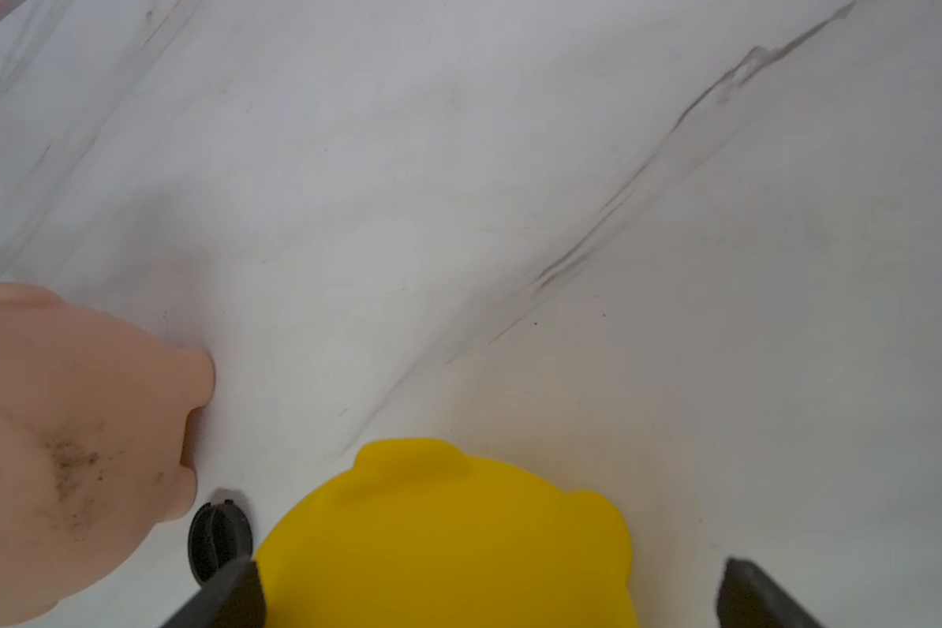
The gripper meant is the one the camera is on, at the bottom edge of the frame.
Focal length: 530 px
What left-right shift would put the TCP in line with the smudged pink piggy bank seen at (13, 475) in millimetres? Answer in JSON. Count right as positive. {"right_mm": -163}
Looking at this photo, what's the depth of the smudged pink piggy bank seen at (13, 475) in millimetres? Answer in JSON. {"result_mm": 180}
